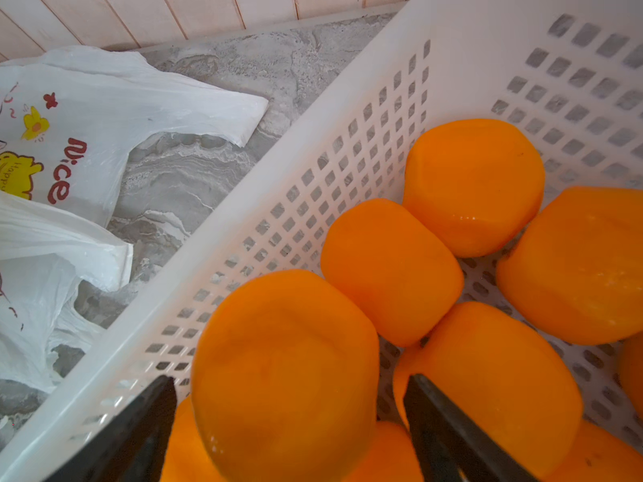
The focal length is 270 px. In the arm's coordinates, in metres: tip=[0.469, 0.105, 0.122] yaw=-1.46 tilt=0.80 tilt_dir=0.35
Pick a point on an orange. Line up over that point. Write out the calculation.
Orange: at (285, 342)
Spot straight below the gripper: (294, 390)
Offset right in the picture ≈ -0.002 m
Offset up in the picture ≈ 0.015 m
Picture right, in the arm's axes = (cos(yaw), sin(yaw)) = (cos(-1.46), sin(-1.46)) = (0.111, -0.994)
Picture up, in the arm's axes = (-sin(yaw), cos(yaw)) = (0.994, 0.111)
Move = offset right × picture right + offset up × picture up = -0.002 × (0.111, -0.994) + 0.015 × (0.994, 0.111) = (0.015, 0.004) m
Goal = tip + move = (0.469, 0.105) + (0.015, 0.004) = (0.484, 0.109) m
Length of the move = √(0.015² + 0.004²) = 0.016 m
Lined up before moving (within 0.02 m)? 0.016 < 0.02, so yes
